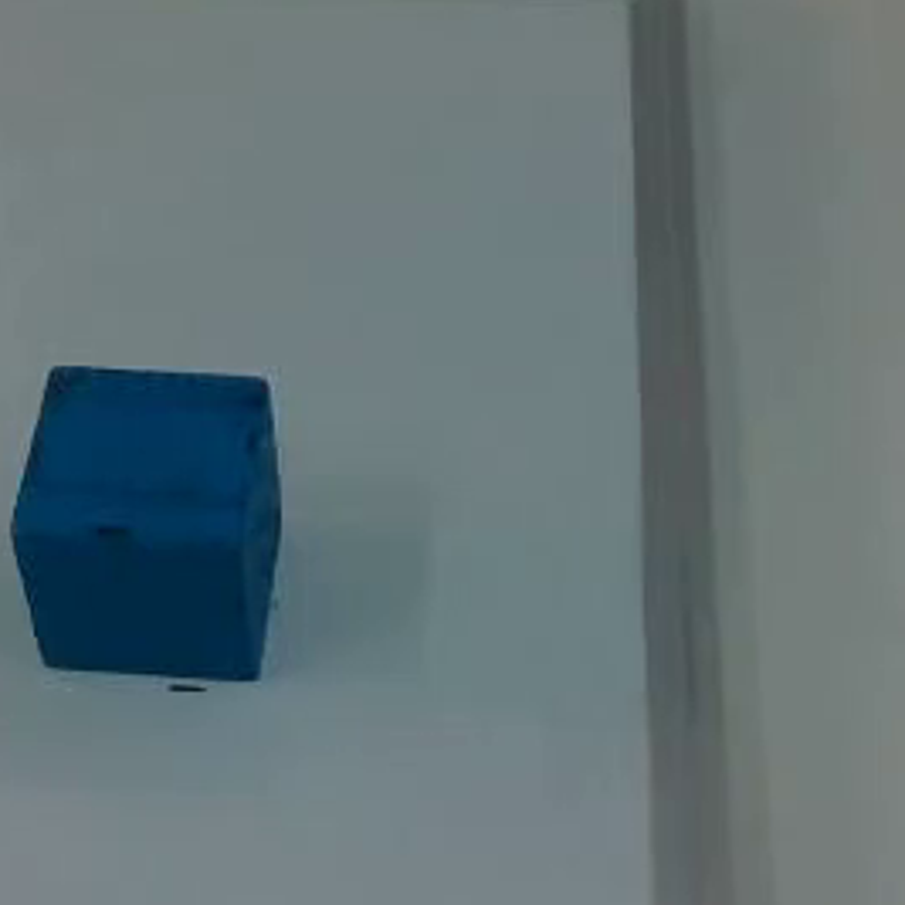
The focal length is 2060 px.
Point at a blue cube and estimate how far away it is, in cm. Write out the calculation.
Position in the image: (147, 503)
Edges: (136, 674), (158, 373)
Apparent span = √((158 - 136)² + (674 - 373)²) = 302 px
Real span ≈ 6.7 cm
Depth = focal length · real span / apparent span = 2060 · 6.7 / 302 = 45.7 cm
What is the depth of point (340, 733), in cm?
45.2
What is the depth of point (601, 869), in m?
0.428
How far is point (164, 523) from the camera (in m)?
0.426
